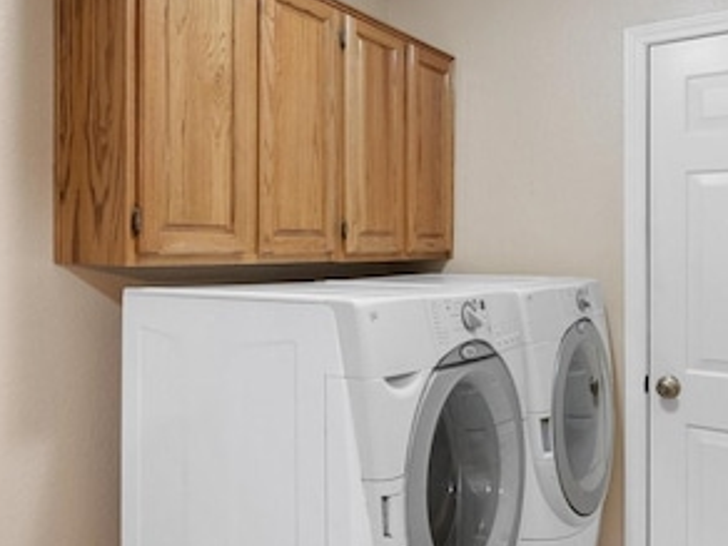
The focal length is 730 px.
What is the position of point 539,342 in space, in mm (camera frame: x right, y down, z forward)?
(470, 187, 2019)

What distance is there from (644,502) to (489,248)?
1.02m

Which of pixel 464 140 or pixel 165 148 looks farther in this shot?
pixel 464 140

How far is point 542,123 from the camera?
2692 mm

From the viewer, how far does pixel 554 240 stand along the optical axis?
2.68 metres

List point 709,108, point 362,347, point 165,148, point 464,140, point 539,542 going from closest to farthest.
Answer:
point 362,347 → point 165,148 → point 539,542 → point 709,108 → point 464,140

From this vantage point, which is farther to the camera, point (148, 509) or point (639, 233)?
point (639, 233)

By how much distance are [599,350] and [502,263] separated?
0.53 m

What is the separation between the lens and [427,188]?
9.00ft

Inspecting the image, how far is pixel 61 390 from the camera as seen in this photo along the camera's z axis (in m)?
1.80

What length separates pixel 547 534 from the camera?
2.05 m

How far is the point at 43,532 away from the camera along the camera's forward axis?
1.77 metres

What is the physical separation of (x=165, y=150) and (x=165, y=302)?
358 millimetres

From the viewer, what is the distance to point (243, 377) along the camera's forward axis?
5.09 ft

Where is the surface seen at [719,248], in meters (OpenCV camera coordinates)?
(1.12, -0.08, 2.39)

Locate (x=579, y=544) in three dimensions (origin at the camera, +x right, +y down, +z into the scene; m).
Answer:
(0.63, 0.80, 2.23)

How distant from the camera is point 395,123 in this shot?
2.54 meters

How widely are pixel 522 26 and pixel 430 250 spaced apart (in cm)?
90

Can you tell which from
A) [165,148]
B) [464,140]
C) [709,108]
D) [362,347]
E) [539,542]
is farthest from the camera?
[464,140]

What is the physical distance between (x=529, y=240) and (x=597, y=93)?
56 centimetres

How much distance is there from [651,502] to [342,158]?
1.55 m

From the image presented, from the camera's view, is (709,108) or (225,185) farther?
(709,108)

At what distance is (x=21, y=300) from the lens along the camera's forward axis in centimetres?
170
